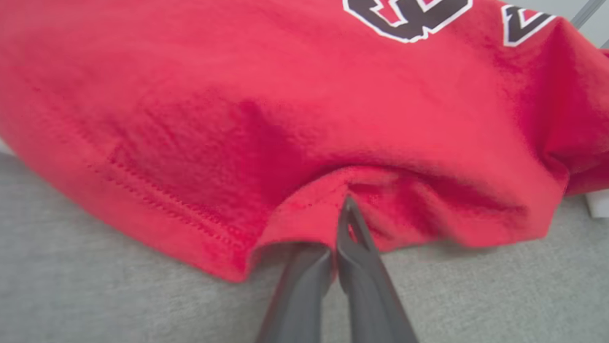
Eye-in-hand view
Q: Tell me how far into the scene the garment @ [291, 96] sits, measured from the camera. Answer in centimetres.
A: 11.0 centimetres.
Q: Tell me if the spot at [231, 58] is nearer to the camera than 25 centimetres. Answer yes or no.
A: Yes.
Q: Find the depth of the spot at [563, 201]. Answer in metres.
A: 0.175 metres.
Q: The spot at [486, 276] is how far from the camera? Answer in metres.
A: 0.134 metres.
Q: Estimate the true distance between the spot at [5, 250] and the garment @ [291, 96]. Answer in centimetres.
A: 10.4 centimetres.
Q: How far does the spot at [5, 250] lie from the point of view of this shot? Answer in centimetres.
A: 10.0 centimetres.
